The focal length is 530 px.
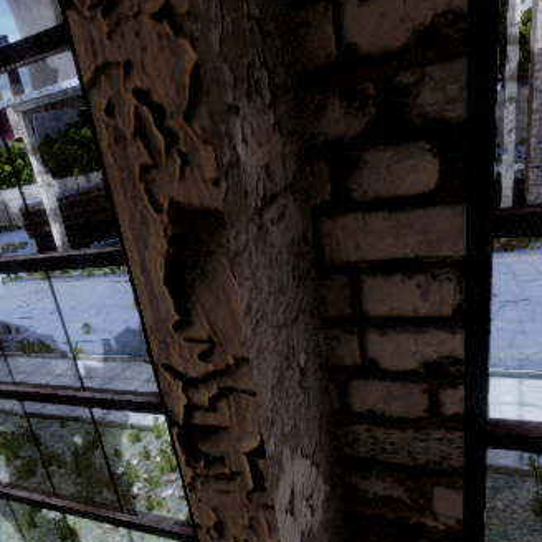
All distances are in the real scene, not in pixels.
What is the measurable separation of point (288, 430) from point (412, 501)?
3.31 feet

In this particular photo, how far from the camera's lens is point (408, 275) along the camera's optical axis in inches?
92.2

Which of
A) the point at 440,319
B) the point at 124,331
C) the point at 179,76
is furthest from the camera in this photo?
the point at 124,331

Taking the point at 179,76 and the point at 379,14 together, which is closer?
the point at 179,76

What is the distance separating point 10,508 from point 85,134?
45.4 metres

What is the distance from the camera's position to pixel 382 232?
2.33 meters

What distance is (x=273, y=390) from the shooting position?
196 cm

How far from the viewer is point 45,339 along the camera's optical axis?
55.4 feet

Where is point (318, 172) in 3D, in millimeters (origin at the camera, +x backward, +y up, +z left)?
(-2353, 384, -177)

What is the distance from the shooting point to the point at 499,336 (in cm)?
1242

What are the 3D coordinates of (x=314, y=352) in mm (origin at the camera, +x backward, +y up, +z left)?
(-2429, -386, -190)

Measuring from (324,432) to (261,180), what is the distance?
129 centimetres

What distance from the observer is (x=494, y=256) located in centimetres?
1805

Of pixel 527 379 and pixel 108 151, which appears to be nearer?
pixel 108 151

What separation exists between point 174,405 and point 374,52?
1494 mm

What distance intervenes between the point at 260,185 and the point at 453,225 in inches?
32.0

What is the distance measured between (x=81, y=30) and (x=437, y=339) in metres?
1.78

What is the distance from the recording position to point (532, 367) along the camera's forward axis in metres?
10.9

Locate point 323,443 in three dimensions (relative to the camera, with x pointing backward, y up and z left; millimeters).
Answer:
(-2518, -847, -248)

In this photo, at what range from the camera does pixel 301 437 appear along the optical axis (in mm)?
2239

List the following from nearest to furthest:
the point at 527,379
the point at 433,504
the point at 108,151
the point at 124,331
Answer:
1. the point at 108,151
2. the point at 433,504
3. the point at 527,379
4. the point at 124,331

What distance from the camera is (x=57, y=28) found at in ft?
8.58

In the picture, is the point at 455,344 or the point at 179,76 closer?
the point at 179,76
